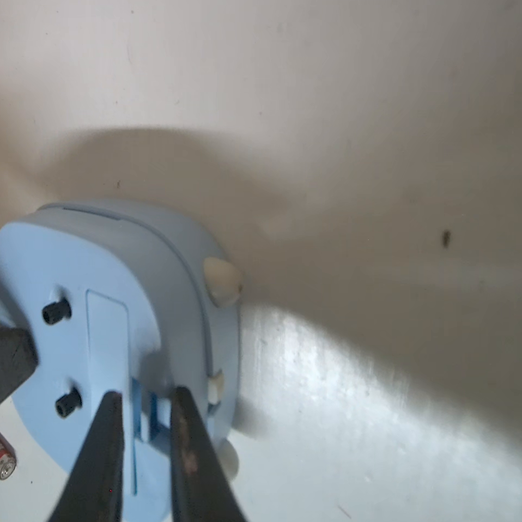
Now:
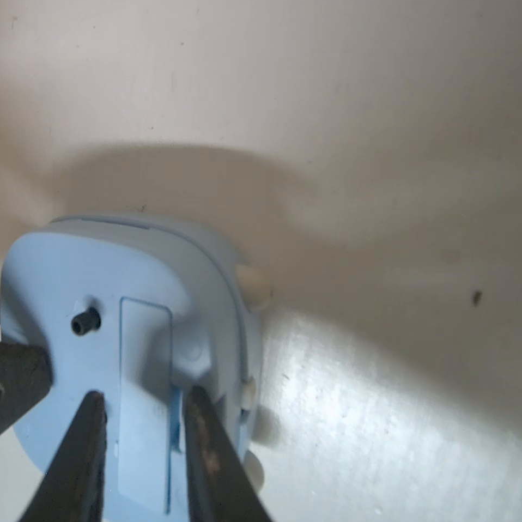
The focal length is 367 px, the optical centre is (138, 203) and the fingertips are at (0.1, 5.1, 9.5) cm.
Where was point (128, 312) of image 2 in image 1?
[93, 304]
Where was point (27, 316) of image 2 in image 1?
[12, 302]
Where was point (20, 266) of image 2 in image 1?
[4, 256]
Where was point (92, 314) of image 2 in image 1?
[63, 303]
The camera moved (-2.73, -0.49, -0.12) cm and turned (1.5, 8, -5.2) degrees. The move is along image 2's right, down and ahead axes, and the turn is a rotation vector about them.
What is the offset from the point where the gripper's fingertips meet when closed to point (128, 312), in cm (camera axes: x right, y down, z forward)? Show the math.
Match in image 1: (93, 304)
Lens distortion: small
With the camera's turn undone = (93, 304) rotated by (-1.5, -8, 5.2) degrees = (29, 311)
Disparity in x = 29 - 128 = -99 px
Pixels from centre = 29 - 138 = -109 px
Depth = (focal length · move right - pixels from centre · move ahead) / disparity = (367 · (-2.73) - (-109) · (-0.12)) / (-99) = (-1001.91 - 13.08) / (-99) = -1014.99 / (-99) = 10.3 cm
Right of the camera ≈ -0.3 cm
Down from the camera ≈ 2.8 cm
Offset = (right, down, depth) - fingertips = (-0.3, 2.8, 10.3) - (0.1, 5.1, 9.5) = (-0.4, -2.3, 0.8) cm
If I closed now, would that point be between the fingertips? no
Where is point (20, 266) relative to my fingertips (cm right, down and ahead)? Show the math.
Match in image 1: (4, 256)
Lens distortion: small
With the camera's turn undone = (4, 256) rotated by (-1.5, -8, 5.2) degrees = (-63, 254)
Disparity in x = -63 - 20 = -83 px
Pixels from centre = -63 - 138 = -201 px
Depth = (focal length · move right - pixels from centre · move ahead) / disparity = (367 · (-2.73) - (-201) · (-0.12)) / (-83) = (-1001.91 - 24.12) / (-83) = -1026.03 / (-83) = 12.4 cm
Right of the camera = (x - centre x) · depth / focal length = (20 - 138) · 12.4 / 367 = -4.0 cm
Down from the camera = (y - centre y) · depth / focal length = (266 - 203) · 12.4 / 367 = 2.1 cm
Offset = (right, down, depth) - fingertips = (-4.0, 2.1, 12.4) - (0.1, 5.1, 9.5) = (-4.1, -3.0, 2.9) cm
If I closed now, would that point be between the fingertips? no
